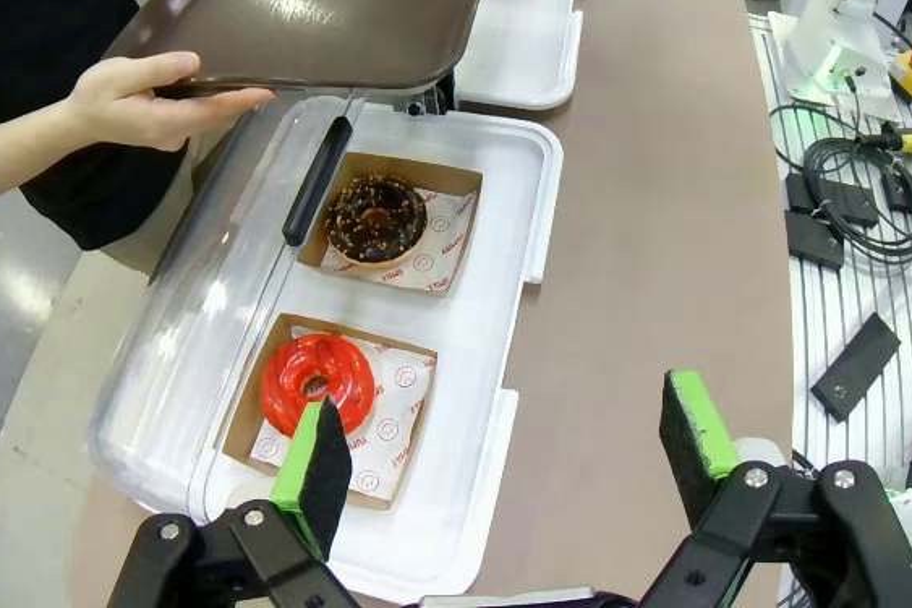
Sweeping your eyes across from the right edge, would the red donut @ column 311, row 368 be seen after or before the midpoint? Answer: After.
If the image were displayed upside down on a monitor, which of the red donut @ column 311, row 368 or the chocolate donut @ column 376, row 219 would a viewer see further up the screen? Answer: The red donut.
